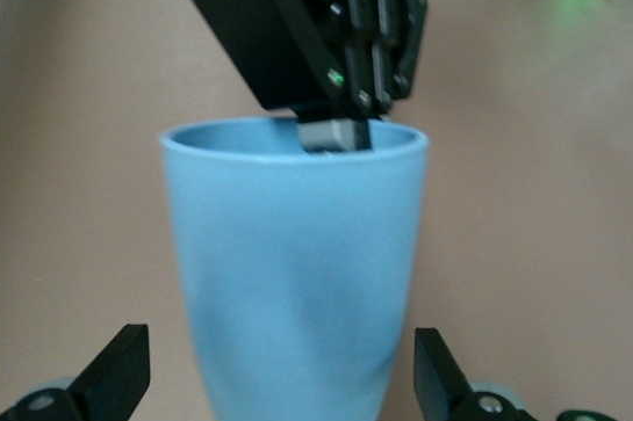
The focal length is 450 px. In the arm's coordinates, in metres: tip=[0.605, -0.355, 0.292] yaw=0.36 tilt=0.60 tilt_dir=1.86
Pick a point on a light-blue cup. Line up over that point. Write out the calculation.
Light-blue cup: pixel (296, 240)
Spot straight below the gripper: (284, 345)
Gap right in the image ≈ 0.005 m
Gap up in the image ≈ 0.034 m
Image right, in the arm's axes = (cos(yaw), sin(yaw)) = (cos(0.36), sin(0.36)) = (0.936, 0.352)
Image up, in the arm's axes = (-sin(yaw), cos(yaw)) = (-0.352, 0.936)
Move = gap right × image right + gap up × image up = 0.005 × (0.936, 0.352) + 0.034 × (-0.352, 0.936) = (-0.007, 0.034) m
New position = tip + move = (0.605, -0.355) + (-0.007, 0.034) = (0.598, -0.321) m
Distance to move = √((-0.007)² + 0.034²) = 0.035 m
Lined up to begin with (within 0.02 m)? 0.035 ≥ 0.02, so no
